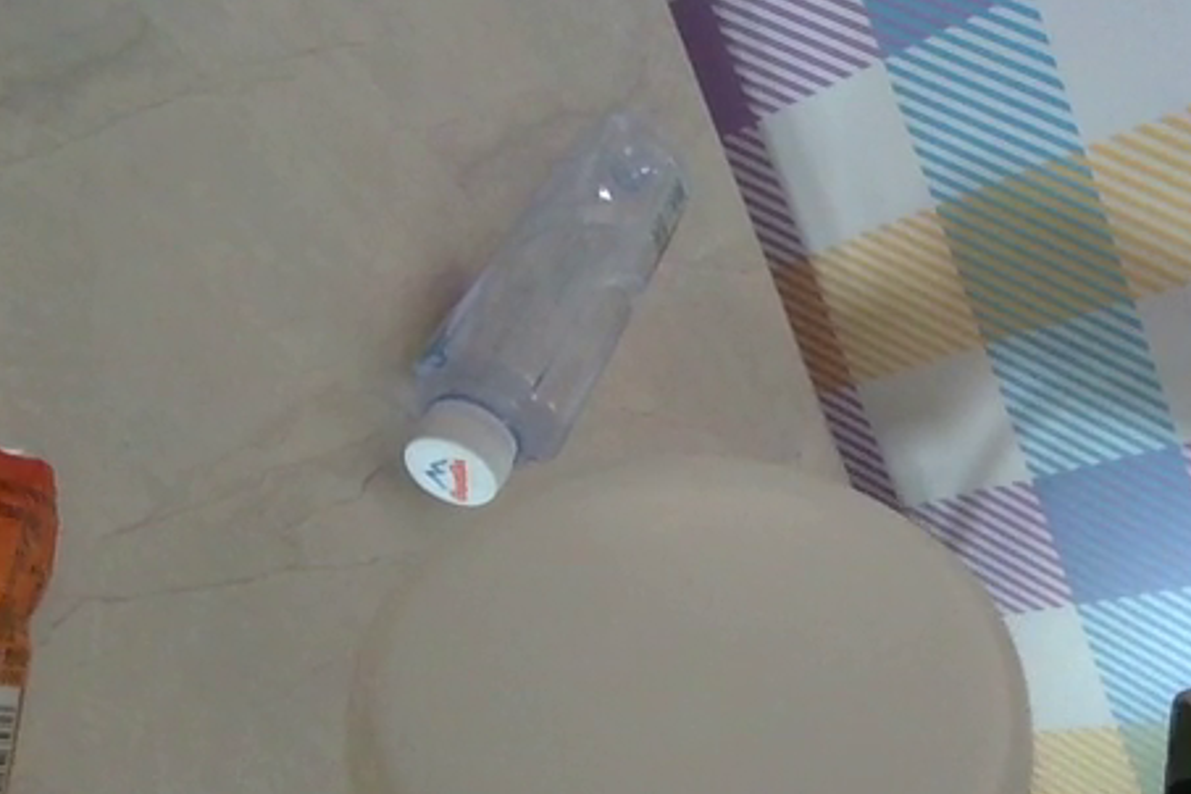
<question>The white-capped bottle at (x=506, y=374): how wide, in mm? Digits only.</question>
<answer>52</answer>
